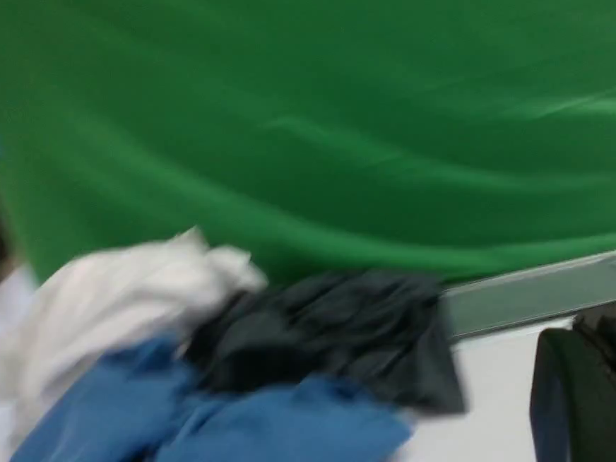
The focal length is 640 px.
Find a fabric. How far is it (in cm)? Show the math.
Location: (350, 325)
Opposite edges: (208, 321), (448, 345)
Apparent span = √((448 - 208)² + (345 - 321)²) = 241 px
Actual span ≈ 21.9 cm
Depth = focal length · actual span / apparent span = 640 · 21.9 / 241 = 58.2 cm
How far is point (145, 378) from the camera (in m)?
0.493
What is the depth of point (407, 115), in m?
0.647
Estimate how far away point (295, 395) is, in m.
0.473
